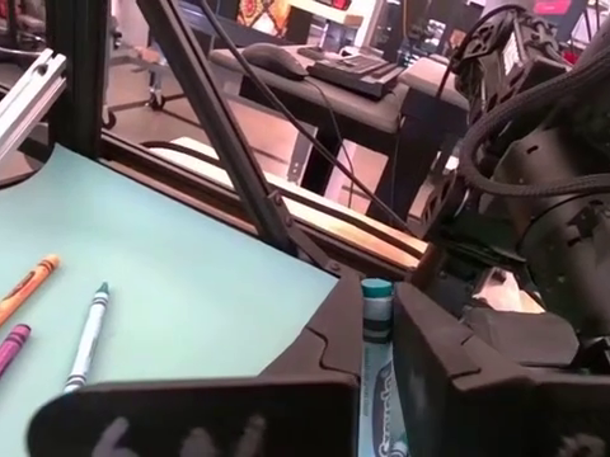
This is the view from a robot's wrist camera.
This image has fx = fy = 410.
**Treating the image as a 2D array with row 0 at the bottom, is the orange crayon at (x=34, y=278) in a higher-numbered row than the teal-tipped crayon at (x=83, y=368)?**
Yes

**To drag the purple crayon at (x=20, y=334) away from the centre of the photo, which way should it be pulled, right or left?**
Left

**If the image is revealed gradually from the bottom up, which of the teal-tipped crayon at (x=83, y=368) or the orange crayon at (x=34, y=278) appears last?**
The orange crayon

